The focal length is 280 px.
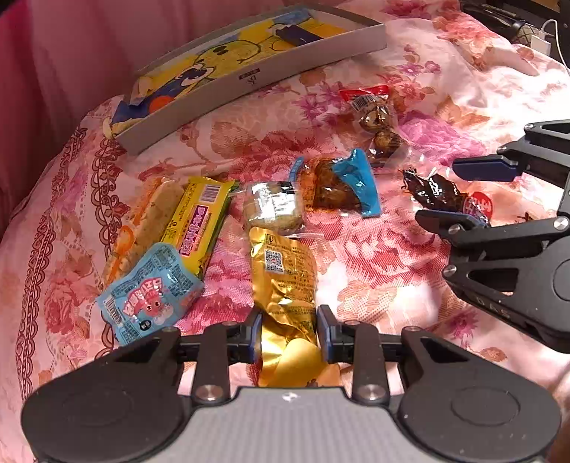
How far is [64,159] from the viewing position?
403 mm

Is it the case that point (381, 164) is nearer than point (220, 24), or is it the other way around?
point (381, 164)

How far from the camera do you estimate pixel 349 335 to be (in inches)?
3.98

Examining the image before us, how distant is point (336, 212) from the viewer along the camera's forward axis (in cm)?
23.9

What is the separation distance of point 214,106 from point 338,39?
164mm

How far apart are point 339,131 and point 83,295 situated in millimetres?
337

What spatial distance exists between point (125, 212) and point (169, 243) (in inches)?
3.47

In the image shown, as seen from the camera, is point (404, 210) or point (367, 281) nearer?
point (367, 281)

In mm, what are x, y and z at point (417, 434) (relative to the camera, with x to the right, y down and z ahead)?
(27, 41, 40)

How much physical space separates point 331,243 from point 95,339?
237mm

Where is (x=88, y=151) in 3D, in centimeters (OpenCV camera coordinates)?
(-28.0, -11.9, 30.9)

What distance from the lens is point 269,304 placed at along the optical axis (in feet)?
0.45

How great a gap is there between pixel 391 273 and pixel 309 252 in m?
0.06

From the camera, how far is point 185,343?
3.53 inches

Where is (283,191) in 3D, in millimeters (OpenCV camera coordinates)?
(-1, -33, 226)

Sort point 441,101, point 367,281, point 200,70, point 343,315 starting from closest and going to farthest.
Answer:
point 343,315 < point 367,281 < point 441,101 < point 200,70

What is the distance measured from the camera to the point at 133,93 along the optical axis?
360 mm

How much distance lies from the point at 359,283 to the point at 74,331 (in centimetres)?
28.0

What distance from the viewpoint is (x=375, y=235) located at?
215 mm

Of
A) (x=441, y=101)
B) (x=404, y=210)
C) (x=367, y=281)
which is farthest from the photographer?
(x=441, y=101)

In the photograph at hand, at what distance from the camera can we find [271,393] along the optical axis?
0.192 ft

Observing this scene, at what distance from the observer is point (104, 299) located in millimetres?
201

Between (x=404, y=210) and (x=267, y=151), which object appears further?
(x=267, y=151)
